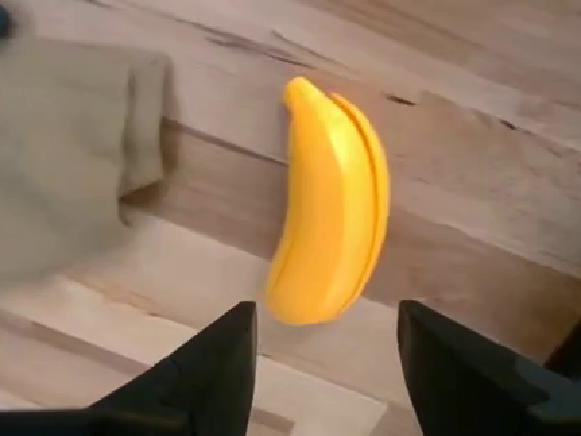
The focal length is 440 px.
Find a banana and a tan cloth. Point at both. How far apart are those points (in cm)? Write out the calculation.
Banana: pixel (326, 255), depth ≈ 15.2 cm
Tan cloth: pixel (6, 141), depth ≈ 17.2 cm
Gap in the image plane ≈ 13.4 cm
Depth gap = 17.2 - 15.2 = 2.0 cm
Straight-line distance = √(gap in the image plane² + depth gap²) = √(13.4² + 2.0²) = 13.5 cm
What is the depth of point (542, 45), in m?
0.14
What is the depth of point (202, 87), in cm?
16.5
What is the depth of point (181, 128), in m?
0.17
